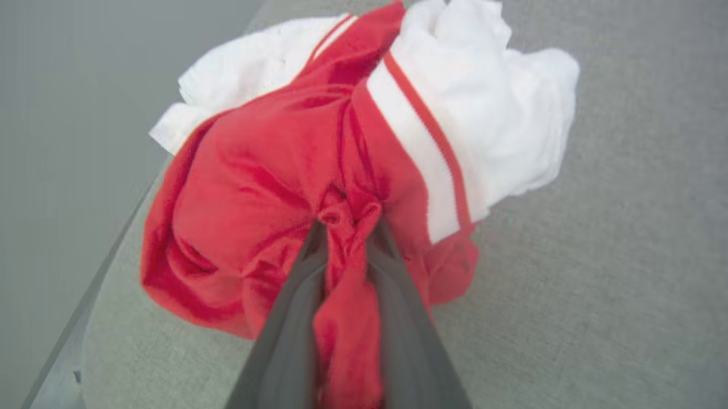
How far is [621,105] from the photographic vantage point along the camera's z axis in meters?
0.158

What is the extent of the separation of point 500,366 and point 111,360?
9.31 inches

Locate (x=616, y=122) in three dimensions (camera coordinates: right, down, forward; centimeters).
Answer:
(14.8, -4.2, 15.6)

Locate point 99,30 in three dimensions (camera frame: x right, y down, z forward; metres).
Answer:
(-0.349, -0.218, 0.348)

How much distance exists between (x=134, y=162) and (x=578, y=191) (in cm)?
62.3

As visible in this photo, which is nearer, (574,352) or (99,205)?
(574,352)

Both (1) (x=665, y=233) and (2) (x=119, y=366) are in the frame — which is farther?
(2) (x=119, y=366)

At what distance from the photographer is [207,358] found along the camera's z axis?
0.538 ft

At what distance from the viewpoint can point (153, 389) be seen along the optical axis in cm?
16.3

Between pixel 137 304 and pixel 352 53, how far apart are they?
20.5 centimetres

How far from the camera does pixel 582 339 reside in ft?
0.434

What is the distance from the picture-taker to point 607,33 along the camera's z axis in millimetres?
174

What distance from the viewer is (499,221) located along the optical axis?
0.152 metres

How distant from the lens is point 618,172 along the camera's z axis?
0.487 feet

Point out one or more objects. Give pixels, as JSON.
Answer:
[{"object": "garment", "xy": [256, 187]}]

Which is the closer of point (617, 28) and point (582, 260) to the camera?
point (582, 260)

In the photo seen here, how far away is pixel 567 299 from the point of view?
0.137m

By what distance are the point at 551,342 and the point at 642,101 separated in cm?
15.1
